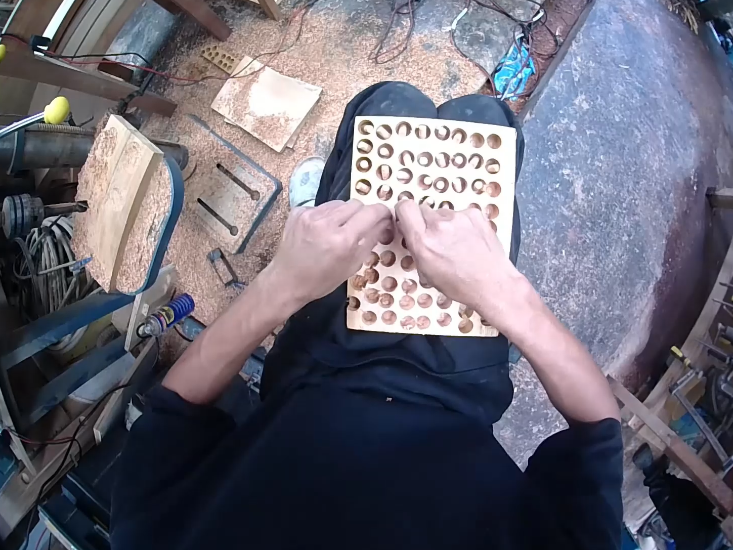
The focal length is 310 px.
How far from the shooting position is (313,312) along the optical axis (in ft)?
1.175

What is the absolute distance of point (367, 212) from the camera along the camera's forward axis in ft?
0.891

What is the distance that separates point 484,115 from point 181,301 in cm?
90.6

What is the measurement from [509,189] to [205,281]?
84.3 cm

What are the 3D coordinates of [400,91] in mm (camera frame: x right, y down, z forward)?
(36, -210, 312)

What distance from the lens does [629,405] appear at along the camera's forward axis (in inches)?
25.11

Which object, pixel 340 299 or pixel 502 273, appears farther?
pixel 340 299

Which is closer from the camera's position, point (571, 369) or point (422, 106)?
point (571, 369)

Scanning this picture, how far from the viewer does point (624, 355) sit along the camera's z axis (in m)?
0.783

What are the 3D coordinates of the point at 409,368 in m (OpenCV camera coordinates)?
(0.049, 0.111, 0.356)

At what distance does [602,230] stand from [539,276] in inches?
10.13

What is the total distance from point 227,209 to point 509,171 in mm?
699

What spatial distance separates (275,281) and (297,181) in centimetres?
51.1

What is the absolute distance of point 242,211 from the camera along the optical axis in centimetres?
75.1

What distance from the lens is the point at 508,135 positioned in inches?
11.06

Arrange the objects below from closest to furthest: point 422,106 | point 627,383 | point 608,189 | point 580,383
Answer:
point 580,383 < point 422,106 < point 608,189 < point 627,383

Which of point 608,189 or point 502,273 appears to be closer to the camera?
point 502,273

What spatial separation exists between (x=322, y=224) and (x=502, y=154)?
0.654 feet

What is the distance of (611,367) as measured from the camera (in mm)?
799

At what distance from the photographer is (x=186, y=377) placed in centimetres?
28.4

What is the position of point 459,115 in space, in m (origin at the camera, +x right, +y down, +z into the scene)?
(0.105, -0.182, 0.311)

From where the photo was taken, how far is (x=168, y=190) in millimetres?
368

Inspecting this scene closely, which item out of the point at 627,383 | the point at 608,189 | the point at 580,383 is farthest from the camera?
the point at 627,383
